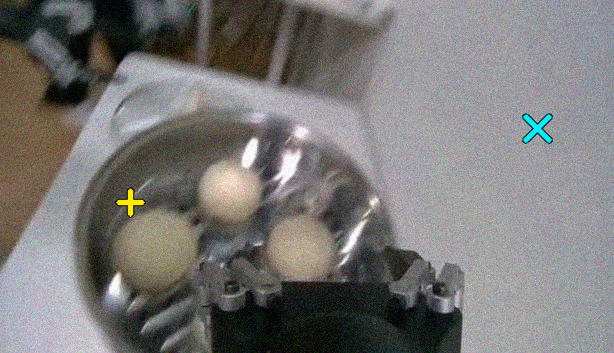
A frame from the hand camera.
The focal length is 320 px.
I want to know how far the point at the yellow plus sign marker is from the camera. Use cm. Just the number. 33.2
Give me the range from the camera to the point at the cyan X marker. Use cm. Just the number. 39.0
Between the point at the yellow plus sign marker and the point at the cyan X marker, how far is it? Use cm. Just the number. 48.1
